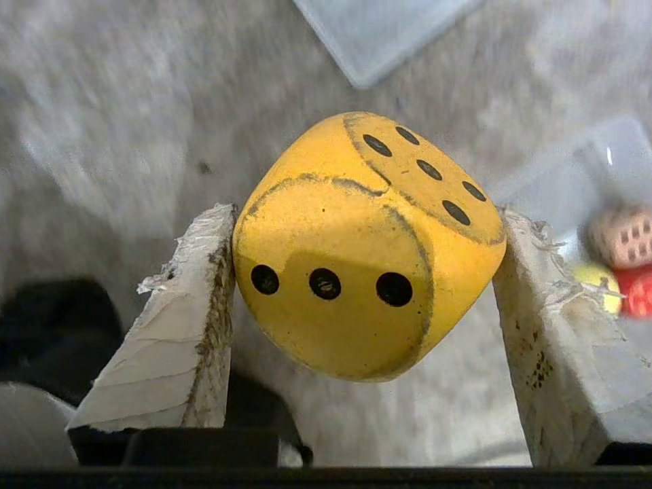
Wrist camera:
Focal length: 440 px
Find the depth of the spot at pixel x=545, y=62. Roughly 0.434 m from the viewpoint.
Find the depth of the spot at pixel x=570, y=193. Roughly 0.465 m from the viewpoint.
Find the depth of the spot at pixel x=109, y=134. Roughly 0.477 m from the viewpoint.
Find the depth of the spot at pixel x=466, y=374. Roughly 0.531 m from the viewpoint.
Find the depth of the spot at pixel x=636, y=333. Roughly 0.496 m from the viewpoint.
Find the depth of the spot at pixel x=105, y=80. Roughly 0.462 m from the viewpoint.
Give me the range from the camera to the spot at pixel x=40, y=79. 0.465 m, roughly.
